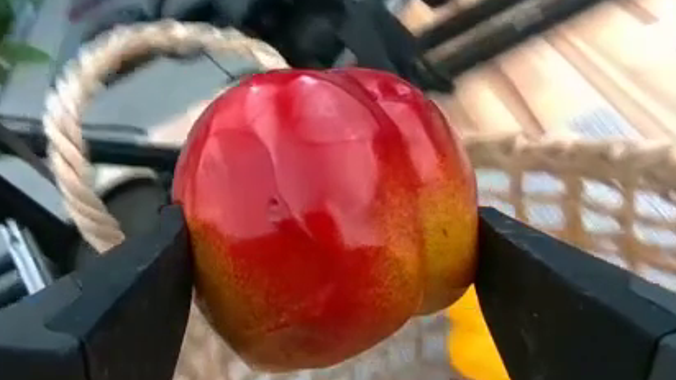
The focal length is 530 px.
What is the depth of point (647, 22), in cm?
46.2
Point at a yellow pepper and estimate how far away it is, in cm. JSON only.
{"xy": [476, 361], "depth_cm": 27.0}
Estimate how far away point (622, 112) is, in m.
0.42
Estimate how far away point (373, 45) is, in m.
0.29
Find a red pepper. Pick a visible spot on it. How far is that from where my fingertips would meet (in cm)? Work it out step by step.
Where the fingertips would meet: pixel (341, 226), depth ≈ 10.9 cm
Red pepper: pixel (327, 195), depth ≈ 8.5 cm
Forward = object depth - fingertip depth = 8.5 - 10.9 = -2.4 cm
Right of the fingertips ≈ -0.5 cm
Down from the fingertips ≈ -0.9 cm
Straight-line distance = sqrt(forward^2 + right^2 + down^2) = sqrt((-2.4)^2 + (-0.5)^2 + (-0.9)^2) = 2.6 cm
